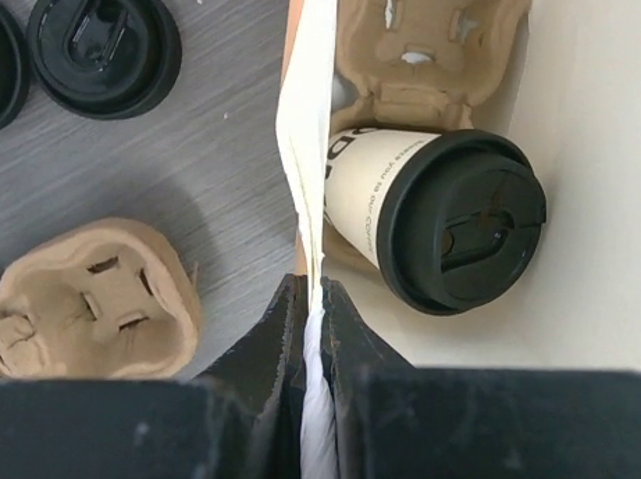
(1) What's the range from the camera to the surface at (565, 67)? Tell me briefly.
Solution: Roughly 26.0 cm.
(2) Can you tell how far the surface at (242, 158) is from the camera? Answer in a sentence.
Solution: It's about 36.7 cm away.
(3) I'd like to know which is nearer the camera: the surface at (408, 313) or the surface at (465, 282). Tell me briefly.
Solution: the surface at (465, 282)
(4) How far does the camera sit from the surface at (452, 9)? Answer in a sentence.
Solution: The depth is 29.5 cm.
